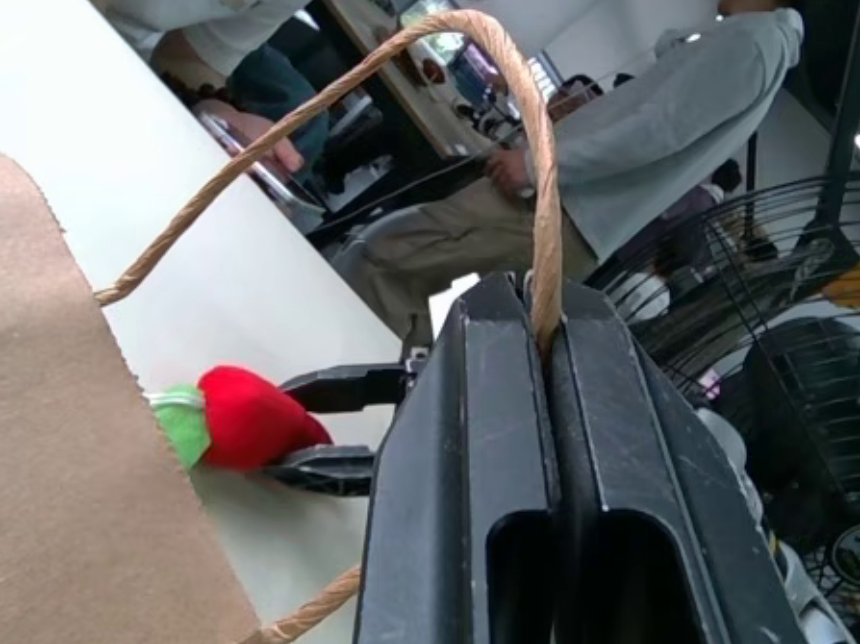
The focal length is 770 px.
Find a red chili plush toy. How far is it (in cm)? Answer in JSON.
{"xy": [226, 421], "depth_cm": 32.7}
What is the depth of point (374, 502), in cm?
6.3
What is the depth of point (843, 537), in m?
0.567
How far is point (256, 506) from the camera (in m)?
0.351
